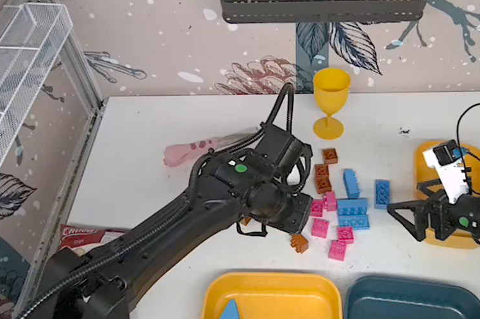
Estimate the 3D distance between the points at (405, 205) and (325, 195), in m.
0.301
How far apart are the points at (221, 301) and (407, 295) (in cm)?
35.3
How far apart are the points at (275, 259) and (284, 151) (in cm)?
36.3
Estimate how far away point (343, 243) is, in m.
0.951
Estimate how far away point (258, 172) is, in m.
0.607
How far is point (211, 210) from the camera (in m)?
0.547
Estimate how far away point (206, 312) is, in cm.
81.7
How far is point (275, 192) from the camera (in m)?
0.647
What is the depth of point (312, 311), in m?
0.873
